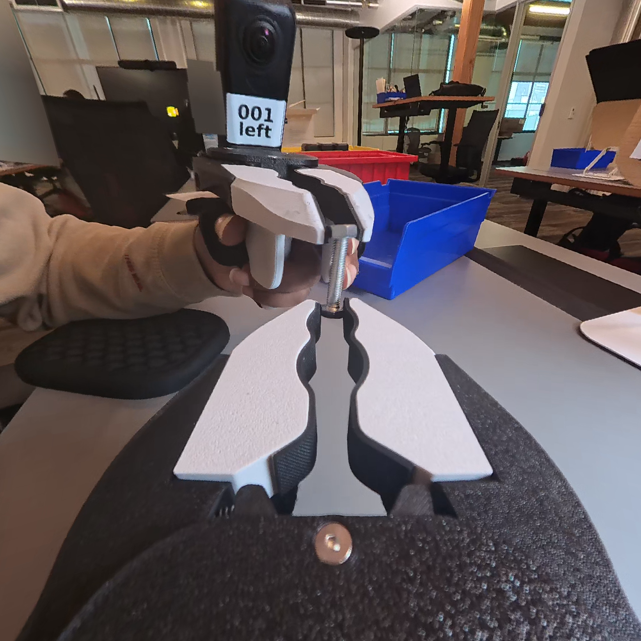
greater camera distance (the grey table at column 526, row 354, the bolt at column 336, row 269): The grey table
pixel column 323, row 450 depth beyond the dark nut at column 334, row 311: 0.091 m
dist pixel column 600, row 488 to the bolt at column 336, row 269: 0.219 m
point-to-point distance the grey table at column 526, row 354–the dark nut at column 334, row 311: 0.265 m
measured depth of pixel column 600, row 488: 0.186 m
estimated depth of pixel column 575, row 411: 0.238 m
pixel column 271, row 354 depth (from camera): 0.096 m
pixel column 0, row 350 depth from viewpoint: 1.678 m
